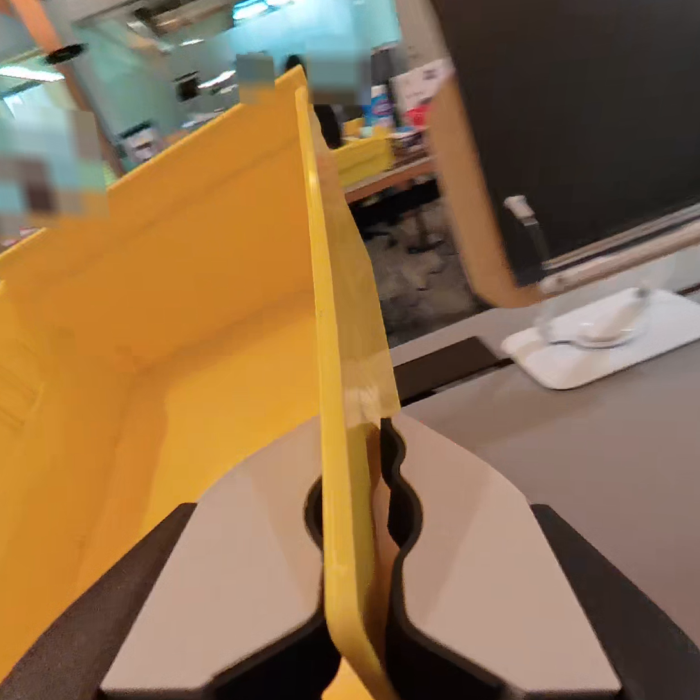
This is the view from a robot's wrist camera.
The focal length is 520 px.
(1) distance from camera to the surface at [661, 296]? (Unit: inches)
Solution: Looks like 27.8 inches.
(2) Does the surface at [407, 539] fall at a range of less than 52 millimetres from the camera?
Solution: nope
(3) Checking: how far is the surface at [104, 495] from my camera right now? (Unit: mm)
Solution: 285 millimetres, roughly.
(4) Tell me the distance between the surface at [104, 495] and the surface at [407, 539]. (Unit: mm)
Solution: It comes to 249 millimetres.
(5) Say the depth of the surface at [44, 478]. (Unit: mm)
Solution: 268 millimetres.
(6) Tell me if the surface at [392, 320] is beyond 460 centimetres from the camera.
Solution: nope
